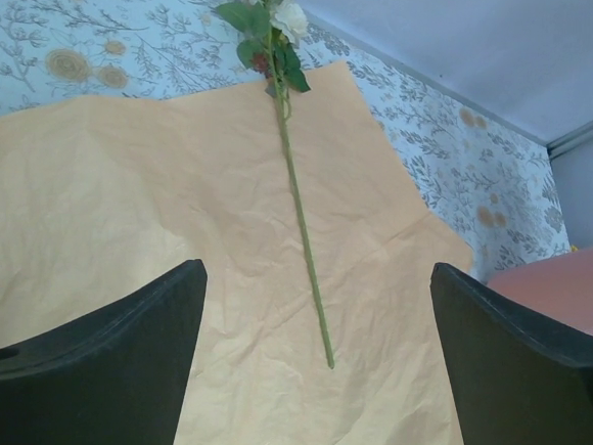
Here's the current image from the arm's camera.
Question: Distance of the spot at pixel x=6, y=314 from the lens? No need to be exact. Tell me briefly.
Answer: The camera is separated from the spot at pixel x=6, y=314 by 34 cm.

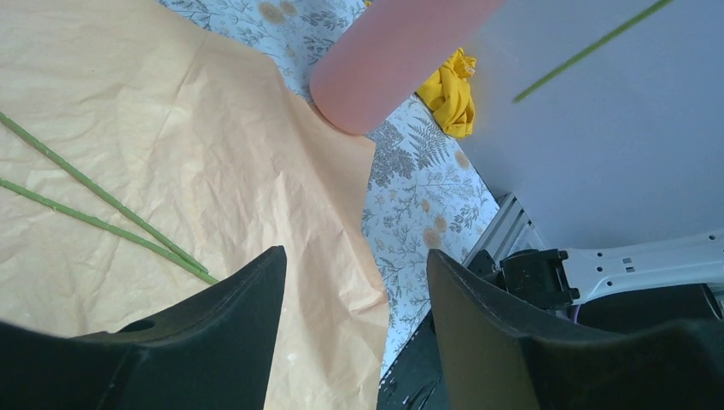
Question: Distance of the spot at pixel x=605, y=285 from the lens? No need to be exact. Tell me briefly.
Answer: The camera is separated from the spot at pixel x=605, y=285 by 41 cm.

